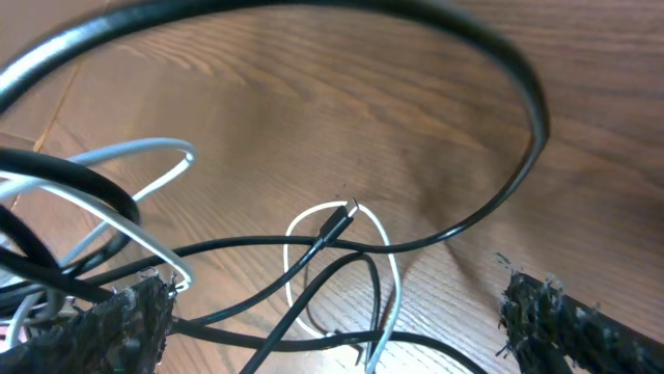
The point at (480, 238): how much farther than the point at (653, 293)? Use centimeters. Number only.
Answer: 5
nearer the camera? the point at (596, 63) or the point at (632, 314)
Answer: point at (632, 314)
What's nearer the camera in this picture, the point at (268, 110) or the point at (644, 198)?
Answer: point at (644, 198)
